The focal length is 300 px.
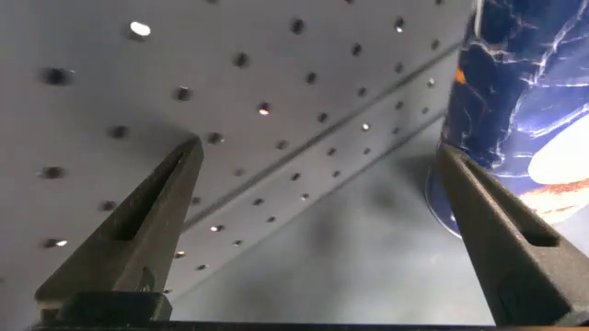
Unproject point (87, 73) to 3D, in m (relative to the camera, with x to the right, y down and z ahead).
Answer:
(-0.057, -0.027, 0.082)

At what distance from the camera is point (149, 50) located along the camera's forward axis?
0.087m

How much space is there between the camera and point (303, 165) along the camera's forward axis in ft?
0.526

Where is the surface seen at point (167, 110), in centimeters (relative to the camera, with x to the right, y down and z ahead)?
(-4.3, -2.0, 10.2)

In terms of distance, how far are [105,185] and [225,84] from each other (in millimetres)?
56

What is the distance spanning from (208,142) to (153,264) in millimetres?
51

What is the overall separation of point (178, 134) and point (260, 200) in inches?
2.56

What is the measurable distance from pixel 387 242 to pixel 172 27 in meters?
0.150

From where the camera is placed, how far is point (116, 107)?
92mm

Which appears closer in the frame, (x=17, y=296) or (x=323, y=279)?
(x=17, y=296)

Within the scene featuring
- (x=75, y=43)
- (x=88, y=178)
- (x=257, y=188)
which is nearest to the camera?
(x=75, y=43)

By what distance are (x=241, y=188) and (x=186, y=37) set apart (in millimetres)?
75

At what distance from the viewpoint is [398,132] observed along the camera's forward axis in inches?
7.54

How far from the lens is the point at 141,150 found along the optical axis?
0.347 ft

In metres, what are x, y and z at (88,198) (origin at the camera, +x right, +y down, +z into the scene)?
(-0.074, 0.011, 0.107)

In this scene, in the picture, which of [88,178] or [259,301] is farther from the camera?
[259,301]

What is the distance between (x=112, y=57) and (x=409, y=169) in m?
0.170

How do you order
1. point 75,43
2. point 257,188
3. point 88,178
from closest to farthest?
point 75,43 < point 88,178 < point 257,188

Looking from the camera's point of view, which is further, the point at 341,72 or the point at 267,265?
the point at 267,265

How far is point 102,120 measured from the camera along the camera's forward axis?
9.2 centimetres

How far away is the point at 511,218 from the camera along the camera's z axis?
0.288ft

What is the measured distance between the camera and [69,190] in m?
0.101

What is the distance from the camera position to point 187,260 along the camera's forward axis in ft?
0.524
